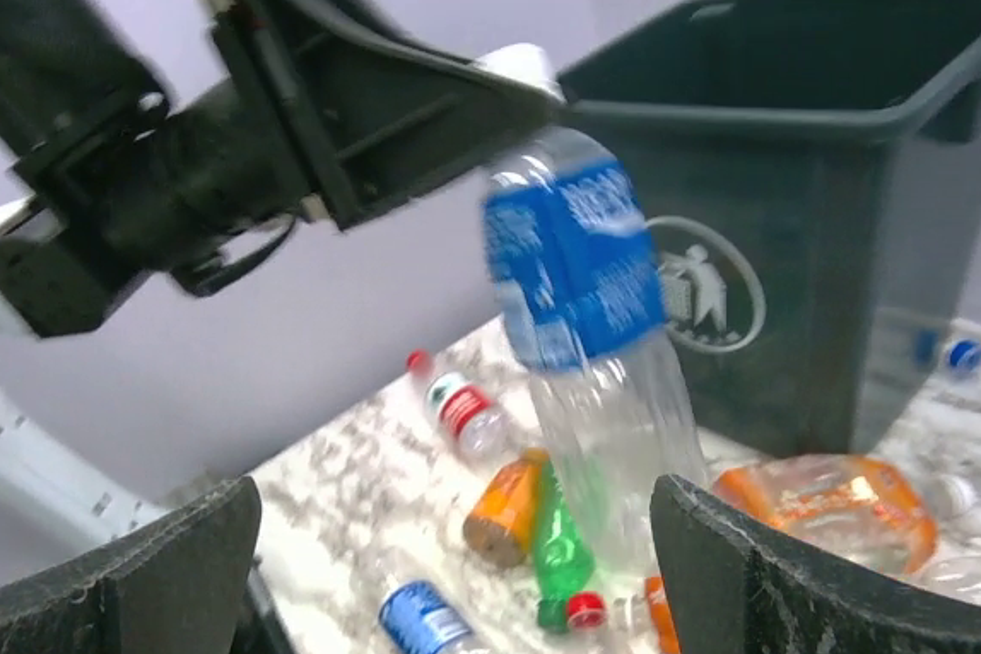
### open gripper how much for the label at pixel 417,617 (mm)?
roughly 52 millimetres

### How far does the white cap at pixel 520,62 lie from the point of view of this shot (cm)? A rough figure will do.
It's about 23 centimetres away.

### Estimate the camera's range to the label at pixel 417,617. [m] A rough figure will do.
It's roughly 0.55 metres from the lens.

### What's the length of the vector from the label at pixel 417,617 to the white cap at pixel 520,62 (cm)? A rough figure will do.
My estimate is 44 centimetres.

